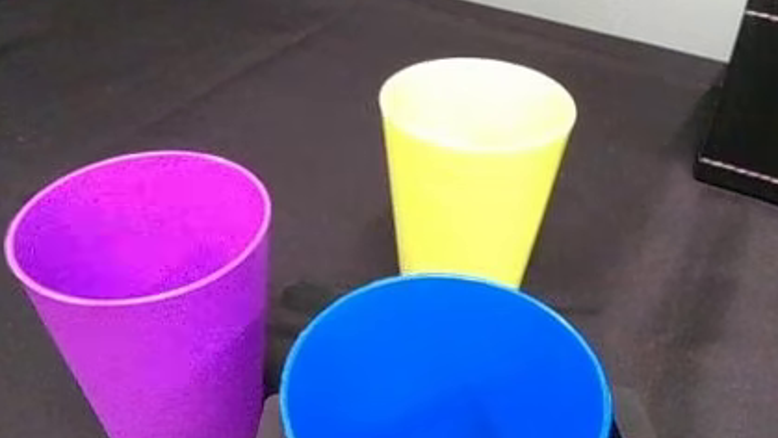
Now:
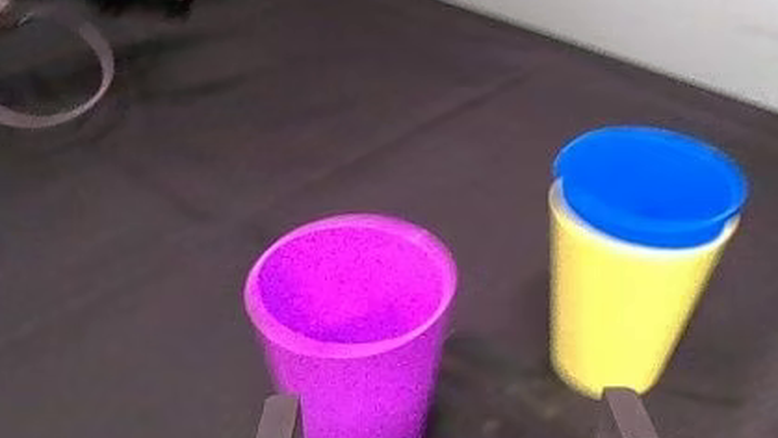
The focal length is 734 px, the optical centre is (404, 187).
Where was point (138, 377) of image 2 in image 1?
out of view
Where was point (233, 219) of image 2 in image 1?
[14, 197]
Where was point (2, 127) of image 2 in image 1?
out of view
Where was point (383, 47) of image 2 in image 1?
[185, 1]
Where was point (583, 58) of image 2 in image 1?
out of view
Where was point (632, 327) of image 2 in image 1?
[483, 240]
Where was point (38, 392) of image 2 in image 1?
out of view
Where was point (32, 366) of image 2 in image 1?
out of view
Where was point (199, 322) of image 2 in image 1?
out of view
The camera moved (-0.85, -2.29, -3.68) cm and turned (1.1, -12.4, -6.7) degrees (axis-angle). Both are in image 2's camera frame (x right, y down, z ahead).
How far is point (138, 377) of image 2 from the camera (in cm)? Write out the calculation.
Match in image 1: out of view, so can't triangulate
Estimated depth ≈ 30.1 cm
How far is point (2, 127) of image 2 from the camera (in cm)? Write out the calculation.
Match in image 1: out of view, so can't triangulate
Estimated depth ≈ 47.9 cm
